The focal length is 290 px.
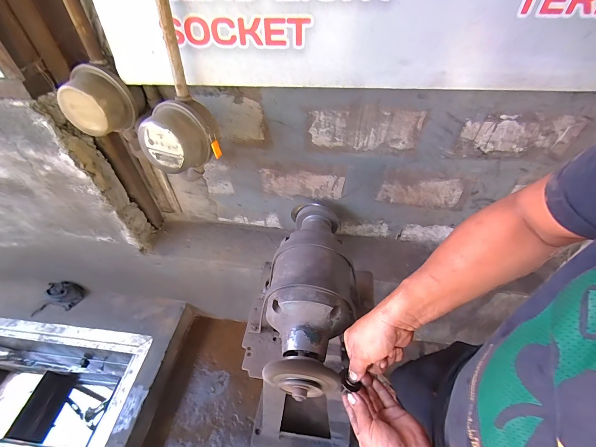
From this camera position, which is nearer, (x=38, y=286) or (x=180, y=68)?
(x=180, y=68)

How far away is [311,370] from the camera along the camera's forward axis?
1.458 feet

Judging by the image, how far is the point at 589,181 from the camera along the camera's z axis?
0.273 meters

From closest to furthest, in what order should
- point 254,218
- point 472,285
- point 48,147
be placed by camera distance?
1. point 472,285
2. point 48,147
3. point 254,218

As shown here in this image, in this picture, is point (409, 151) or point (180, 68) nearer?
point (180, 68)

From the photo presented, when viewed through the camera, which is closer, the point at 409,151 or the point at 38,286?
the point at 409,151

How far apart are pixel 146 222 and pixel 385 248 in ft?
3.128

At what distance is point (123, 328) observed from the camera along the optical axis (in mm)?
1337

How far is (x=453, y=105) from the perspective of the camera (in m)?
0.777

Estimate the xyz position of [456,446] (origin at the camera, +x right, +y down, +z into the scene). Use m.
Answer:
(0.193, 0.273, 0.347)

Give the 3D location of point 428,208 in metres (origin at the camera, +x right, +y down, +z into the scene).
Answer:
(0.469, -0.053, 1.032)

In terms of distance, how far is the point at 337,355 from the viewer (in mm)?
630

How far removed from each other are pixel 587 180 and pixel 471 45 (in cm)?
50.2

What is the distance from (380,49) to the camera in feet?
2.164

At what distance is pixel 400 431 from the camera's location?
0.411 metres

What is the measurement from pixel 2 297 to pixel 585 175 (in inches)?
83.74

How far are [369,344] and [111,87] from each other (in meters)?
0.858

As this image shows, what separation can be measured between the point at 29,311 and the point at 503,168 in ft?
6.835

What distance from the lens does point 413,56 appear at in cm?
66.3

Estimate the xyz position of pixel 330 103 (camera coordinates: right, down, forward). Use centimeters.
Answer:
(9.1, -33.2, 80.4)

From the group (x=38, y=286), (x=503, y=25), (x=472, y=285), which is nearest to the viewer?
(x=472, y=285)

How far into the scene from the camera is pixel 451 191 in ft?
3.189

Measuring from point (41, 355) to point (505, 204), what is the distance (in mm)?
2053
